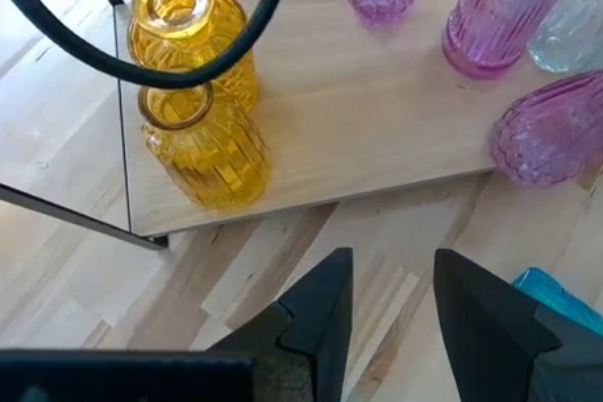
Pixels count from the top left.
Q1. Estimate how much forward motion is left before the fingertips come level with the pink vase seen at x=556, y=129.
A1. roughly 6.6in

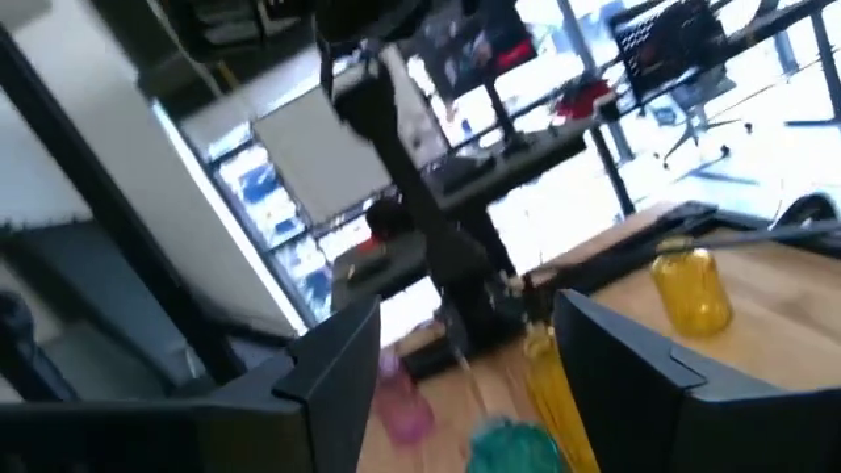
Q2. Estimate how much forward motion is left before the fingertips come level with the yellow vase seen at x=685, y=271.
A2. roughly 11.8in

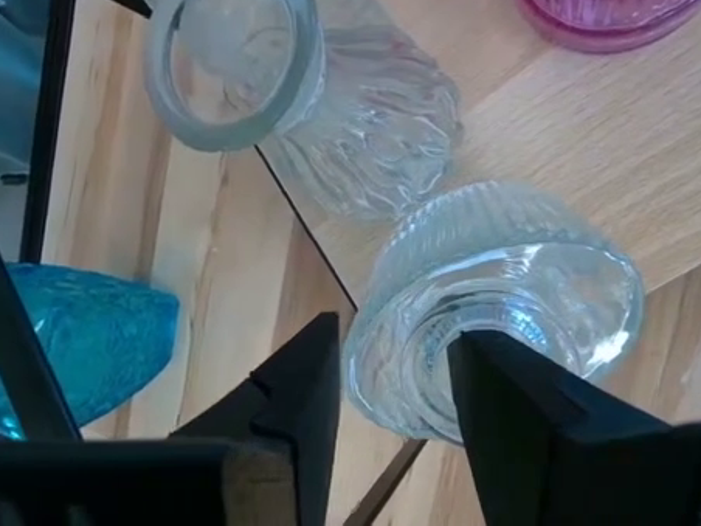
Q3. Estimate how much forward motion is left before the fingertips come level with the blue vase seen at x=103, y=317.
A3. roughly 4.6in

